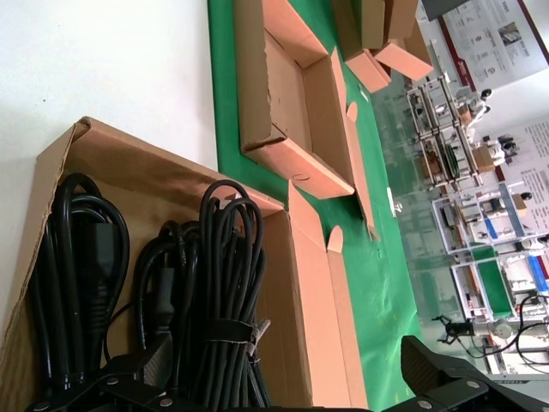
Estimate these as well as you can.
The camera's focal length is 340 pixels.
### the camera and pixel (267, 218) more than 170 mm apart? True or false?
true

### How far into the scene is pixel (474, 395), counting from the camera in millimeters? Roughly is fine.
Estimated at 95 mm.

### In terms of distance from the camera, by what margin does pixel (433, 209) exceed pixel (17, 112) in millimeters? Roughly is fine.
About 4198 mm further away.

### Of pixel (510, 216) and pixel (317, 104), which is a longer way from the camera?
The farther one is pixel (510, 216).

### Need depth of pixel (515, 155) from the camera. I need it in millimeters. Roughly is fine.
Somewhere near 4441 mm.

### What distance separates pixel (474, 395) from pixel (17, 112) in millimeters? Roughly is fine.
Roughly 256 mm in a straight line.

